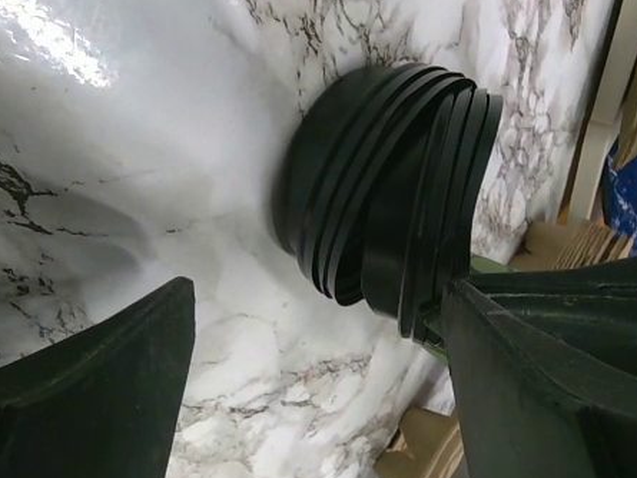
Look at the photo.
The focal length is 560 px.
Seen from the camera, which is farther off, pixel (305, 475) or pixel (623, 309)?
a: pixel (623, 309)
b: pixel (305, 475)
b
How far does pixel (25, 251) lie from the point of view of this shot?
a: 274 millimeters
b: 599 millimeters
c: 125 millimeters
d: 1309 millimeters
c
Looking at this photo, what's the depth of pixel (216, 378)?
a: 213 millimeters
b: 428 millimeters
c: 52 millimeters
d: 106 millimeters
a
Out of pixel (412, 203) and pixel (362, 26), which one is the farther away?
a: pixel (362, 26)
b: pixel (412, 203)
a
